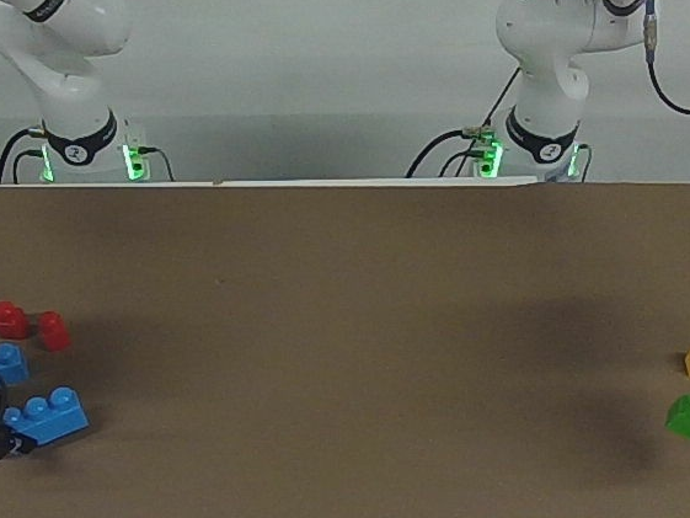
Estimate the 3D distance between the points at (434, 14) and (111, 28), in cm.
85.9
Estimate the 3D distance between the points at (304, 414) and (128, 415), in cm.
23.1
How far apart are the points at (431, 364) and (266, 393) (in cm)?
23.2
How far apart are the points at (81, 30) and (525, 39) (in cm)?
64.9
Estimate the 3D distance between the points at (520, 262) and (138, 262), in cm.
58.4
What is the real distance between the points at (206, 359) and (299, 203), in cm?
32.7
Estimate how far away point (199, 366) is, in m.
1.041
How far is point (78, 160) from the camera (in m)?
1.291
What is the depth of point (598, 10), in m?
1.110
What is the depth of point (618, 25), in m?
1.112
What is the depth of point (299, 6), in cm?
166.3
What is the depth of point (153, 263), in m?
1.145
